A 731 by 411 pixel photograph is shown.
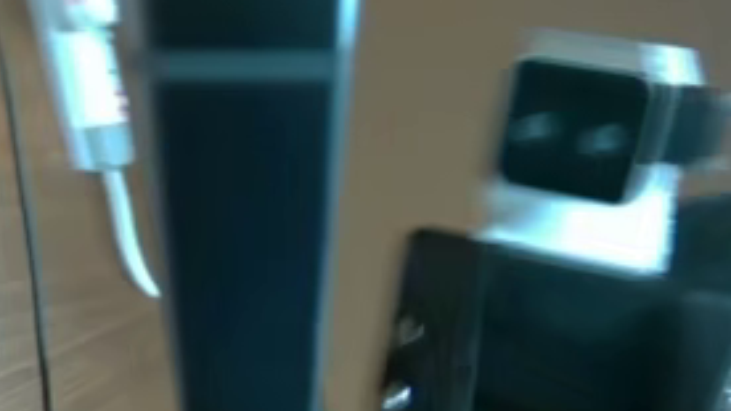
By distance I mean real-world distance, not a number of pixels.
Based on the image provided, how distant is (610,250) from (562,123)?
4.1 cm

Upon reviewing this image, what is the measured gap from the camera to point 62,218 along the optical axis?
568 millimetres

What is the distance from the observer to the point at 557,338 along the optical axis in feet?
0.830

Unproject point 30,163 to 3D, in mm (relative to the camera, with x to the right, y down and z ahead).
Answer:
(-222, -28, 545)

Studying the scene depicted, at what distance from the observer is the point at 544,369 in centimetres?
25.5

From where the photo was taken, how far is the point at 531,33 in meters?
0.940

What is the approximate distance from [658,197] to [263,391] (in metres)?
0.216

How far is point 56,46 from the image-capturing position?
0.589 m

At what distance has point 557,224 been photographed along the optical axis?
0.259 metres

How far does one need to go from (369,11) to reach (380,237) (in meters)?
0.258

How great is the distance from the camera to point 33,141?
0.553m

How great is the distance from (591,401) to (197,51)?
23.3 cm

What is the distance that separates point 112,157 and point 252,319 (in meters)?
0.586

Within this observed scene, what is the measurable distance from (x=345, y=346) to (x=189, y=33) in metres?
1.004

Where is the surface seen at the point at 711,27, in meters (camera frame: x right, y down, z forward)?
(0.344, -0.180, 0.904)

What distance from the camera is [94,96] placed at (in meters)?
0.601

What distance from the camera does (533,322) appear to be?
0.832 ft

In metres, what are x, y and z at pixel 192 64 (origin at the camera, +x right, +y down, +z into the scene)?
(-0.009, -0.007, 0.042)
